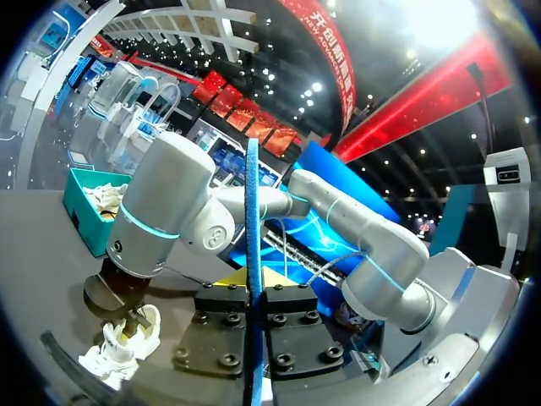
<question>Now find how far the spot at [219, 74] is from the spot at [119, 124]. I need it in metres.</question>
<answer>approximately 3.83 m</answer>
<question>depth of the spot at [156, 211]
I need it in metres.</question>
<answer>approximately 0.17 m</answer>
<question>From this vantage point, how far off is the spot at [367, 278], in metres?</question>
<answer>approximately 0.26 m</answer>
<question>distance camera the spot at [136, 157]
I need it in metres.</question>
<answer>approximately 3.46 m</answer>
<question>What's the distance to the spot at [132, 122] from the camera position, in metres?</question>
<answer>approximately 3.33 m</answer>
<question>The spot at [329, 76] to the spot at [367, 278], how far, in metres?</question>
<answer>approximately 4.30 m</answer>
<question>In three-dimensional space, how far apart are the spot at [132, 122] and the spot at [136, 157], in metres?</question>
<answer>approximately 1.02 m</answer>
<question>Guess how far the spot at [219, 74] is from the lens. I need it in metres.</question>
<answer>approximately 5.05 m</answer>
